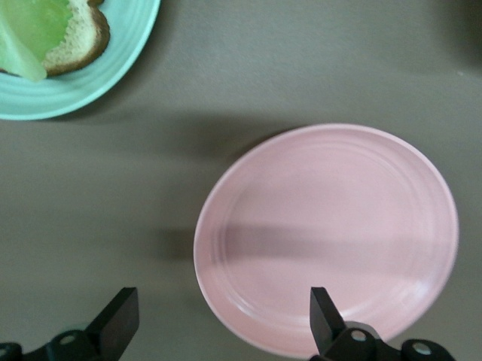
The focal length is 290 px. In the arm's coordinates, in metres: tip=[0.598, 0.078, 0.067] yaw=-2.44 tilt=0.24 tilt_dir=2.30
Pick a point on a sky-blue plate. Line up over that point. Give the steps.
Sky-blue plate: at (57, 95)
Spot straight below the gripper: (229, 238)
Offset right in the image ≈ -0.111 m
Offset up in the image ≈ 0.108 m
Image right, in the arm's axes = (cos(yaw), sin(yaw)) = (cos(-2.44), sin(-2.44)) = (-0.764, -0.645)
Image up, in the arm's axes = (-sin(yaw), cos(yaw)) = (0.645, -0.764)
Move = offset right × image right + offset up × image up = -0.111 × (-0.764, -0.645) + 0.108 × (0.645, -0.764) = (0.154, -0.011) m
Goal = tip + move = (0.598, 0.078) + (0.154, -0.011) = (0.752, 0.067) m
Distance to move = √(0.154² + (-0.011)²) = 0.154 m
Lined up before moving (within 0.02 m)? 0.154 ≥ 0.02, so no
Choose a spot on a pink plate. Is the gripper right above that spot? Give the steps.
Pink plate: at (339, 207)
Spot straight below the gripper: (229, 238)
Offset right in the image ≈ 0.086 m
Offset up in the image ≈ 0.021 m
Image right, in the arm's axes = (cos(yaw), sin(yaw)) = (cos(-2.44), sin(-2.44)) = (-0.764, -0.645)
Image up, in the arm's axes = (-sin(yaw), cos(yaw)) = (0.645, -0.764)
Move = offset right × image right + offset up × image up = 0.086 × (-0.764, -0.645) + 0.021 × (0.645, -0.764) = (-0.052, -0.072) m
Goal = tip + move = (0.598, 0.078) + (-0.052, -0.072) = (0.546, 0.006) m
Distance to move = √((-0.052)² + (-0.072)²) = 0.089 m
Lined up (within 0.02 m)? 0.089 ≥ 0.02, so no
